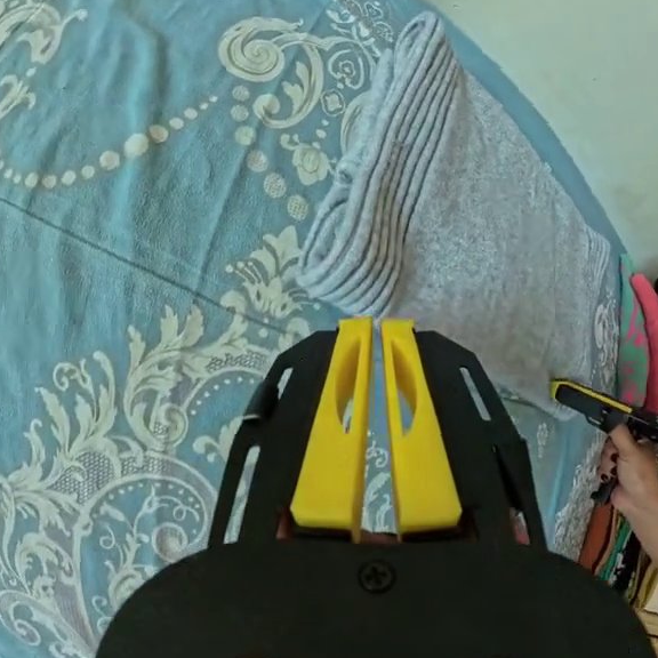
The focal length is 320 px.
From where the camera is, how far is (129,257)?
9.36 inches

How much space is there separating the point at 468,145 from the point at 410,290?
0.246 meters

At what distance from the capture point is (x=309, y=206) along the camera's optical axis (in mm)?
314

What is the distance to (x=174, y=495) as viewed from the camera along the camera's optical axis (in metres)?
0.245

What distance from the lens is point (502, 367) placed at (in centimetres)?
41.5

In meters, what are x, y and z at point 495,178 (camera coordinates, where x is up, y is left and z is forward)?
(0.232, -0.246, 0.412)

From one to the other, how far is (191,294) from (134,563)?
0.831 feet

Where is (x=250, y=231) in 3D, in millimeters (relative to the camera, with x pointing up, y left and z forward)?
(90, 74, 288)

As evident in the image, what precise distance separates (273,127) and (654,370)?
1159 millimetres

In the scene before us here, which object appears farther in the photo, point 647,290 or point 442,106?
point 647,290

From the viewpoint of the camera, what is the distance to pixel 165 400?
0.249m

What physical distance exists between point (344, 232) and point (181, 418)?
22.0cm

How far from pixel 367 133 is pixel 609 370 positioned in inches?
38.14

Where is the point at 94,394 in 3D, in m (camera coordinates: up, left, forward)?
(-0.052, 0.194, 0.222)

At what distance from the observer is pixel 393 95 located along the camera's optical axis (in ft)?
0.999

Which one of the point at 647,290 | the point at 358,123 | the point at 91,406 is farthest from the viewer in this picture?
the point at 647,290

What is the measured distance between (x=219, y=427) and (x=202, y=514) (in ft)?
0.278

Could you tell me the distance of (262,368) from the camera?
0.948 feet

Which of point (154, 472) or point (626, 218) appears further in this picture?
point (626, 218)

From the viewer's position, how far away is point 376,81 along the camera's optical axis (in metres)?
0.334

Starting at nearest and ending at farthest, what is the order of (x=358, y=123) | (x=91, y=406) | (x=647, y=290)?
(x=91, y=406) → (x=358, y=123) → (x=647, y=290)

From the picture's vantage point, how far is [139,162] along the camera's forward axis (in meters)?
0.239
